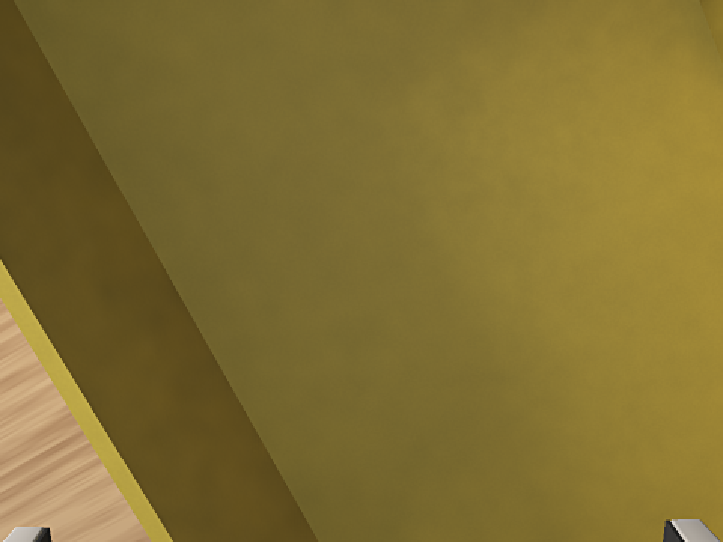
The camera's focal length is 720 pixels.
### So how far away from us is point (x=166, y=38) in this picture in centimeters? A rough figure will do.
22

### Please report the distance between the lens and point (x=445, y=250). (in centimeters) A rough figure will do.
24

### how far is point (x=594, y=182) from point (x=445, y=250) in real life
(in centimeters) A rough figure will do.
5

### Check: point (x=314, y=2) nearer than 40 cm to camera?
yes

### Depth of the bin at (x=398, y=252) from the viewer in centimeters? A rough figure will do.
24

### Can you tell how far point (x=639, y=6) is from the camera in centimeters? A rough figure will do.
22

